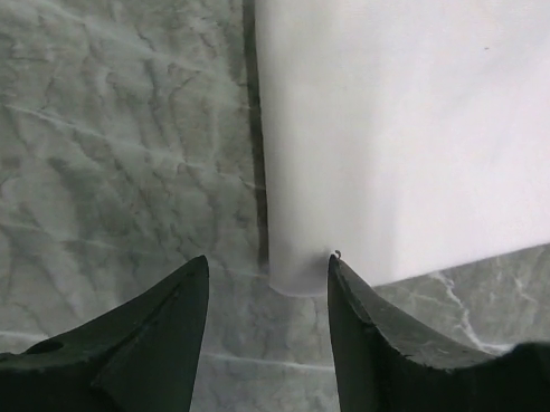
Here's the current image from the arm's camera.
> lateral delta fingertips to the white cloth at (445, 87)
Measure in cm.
right 6.2
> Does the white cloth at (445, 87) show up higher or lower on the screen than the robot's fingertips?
higher
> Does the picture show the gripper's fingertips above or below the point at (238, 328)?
above
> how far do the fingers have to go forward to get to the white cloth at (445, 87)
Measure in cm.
5.0
